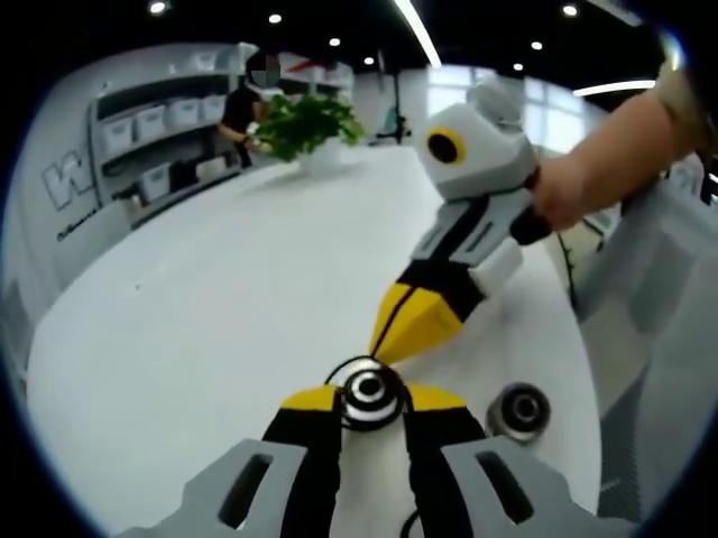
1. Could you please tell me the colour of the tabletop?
The tabletop is white.
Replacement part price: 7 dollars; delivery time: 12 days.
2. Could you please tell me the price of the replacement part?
The replacement part costs 7 dollars.
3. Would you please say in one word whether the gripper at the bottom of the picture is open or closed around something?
Closed
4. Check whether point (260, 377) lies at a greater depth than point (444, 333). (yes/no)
yes
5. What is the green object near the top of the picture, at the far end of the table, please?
A leafy potted plant
